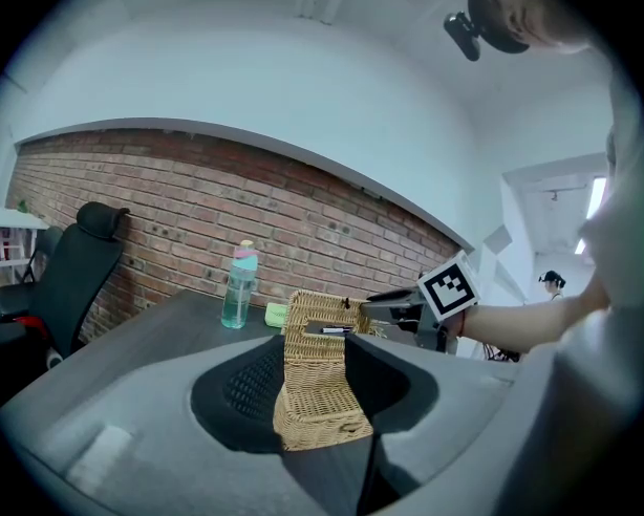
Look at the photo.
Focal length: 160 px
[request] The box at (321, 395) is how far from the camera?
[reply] 270 millimeters.
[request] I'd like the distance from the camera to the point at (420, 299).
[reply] 208 millimeters.
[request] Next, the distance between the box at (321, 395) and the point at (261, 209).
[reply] 680 millimeters.
